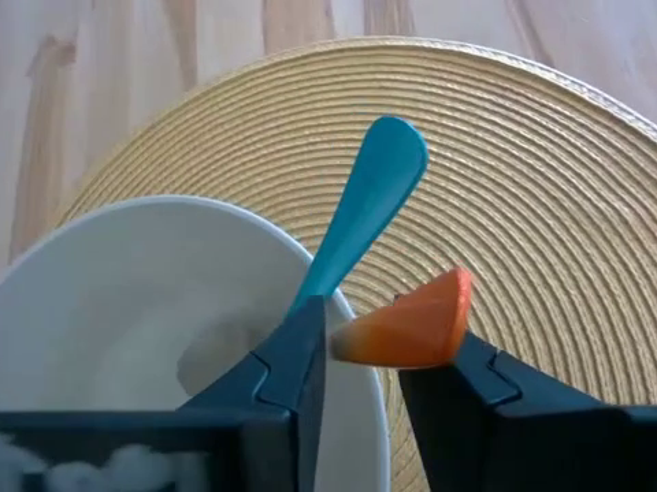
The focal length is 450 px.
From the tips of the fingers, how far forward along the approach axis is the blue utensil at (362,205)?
1.7 cm
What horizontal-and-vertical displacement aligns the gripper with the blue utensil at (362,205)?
0.1 cm left / 2.4 cm up
